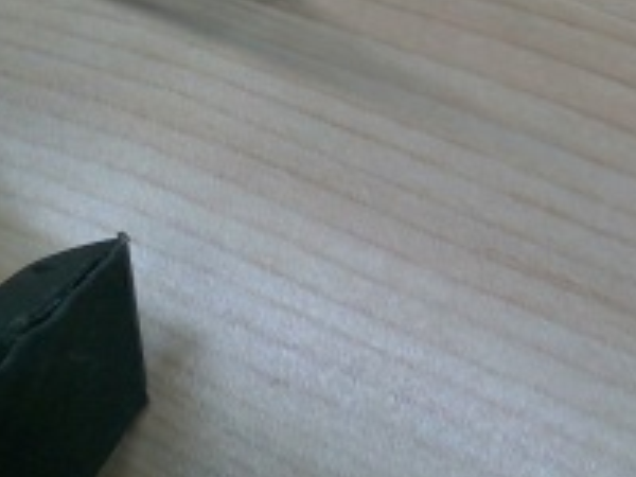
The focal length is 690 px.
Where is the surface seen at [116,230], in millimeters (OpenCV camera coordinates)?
(-31, -1, 113)

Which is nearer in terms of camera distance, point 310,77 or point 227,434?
point 227,434

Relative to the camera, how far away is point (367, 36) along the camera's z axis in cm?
12.4

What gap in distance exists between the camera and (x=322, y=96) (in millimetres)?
119

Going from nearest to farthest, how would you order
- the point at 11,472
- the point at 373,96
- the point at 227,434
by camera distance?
the point at 11,472 < the point at 227,434 < the point at 373,96

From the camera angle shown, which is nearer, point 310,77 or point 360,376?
point 360,376

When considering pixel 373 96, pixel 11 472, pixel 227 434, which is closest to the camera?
pixel 11 472

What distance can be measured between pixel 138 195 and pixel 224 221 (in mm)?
15

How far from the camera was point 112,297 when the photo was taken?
81 mm

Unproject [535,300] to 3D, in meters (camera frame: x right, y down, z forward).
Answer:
(0.032, 0.009, 0.099)

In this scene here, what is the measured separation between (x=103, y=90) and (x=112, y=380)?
0.063 m

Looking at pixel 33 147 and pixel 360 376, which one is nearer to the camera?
pixel 360 376

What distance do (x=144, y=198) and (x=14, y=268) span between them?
0.022 m

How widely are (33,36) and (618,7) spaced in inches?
4.24

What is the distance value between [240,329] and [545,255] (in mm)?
47

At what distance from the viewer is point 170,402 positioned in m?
0.100

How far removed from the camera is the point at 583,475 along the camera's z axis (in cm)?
8.8

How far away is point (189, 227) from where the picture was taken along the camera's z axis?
112mm

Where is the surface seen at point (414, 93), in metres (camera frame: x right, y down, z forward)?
(0.017, -0.025, 0.117)

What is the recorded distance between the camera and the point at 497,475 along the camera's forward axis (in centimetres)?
8.9

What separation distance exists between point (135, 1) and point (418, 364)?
8.7 centimetres

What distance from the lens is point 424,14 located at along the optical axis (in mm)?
125

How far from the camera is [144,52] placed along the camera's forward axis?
0.421 feet
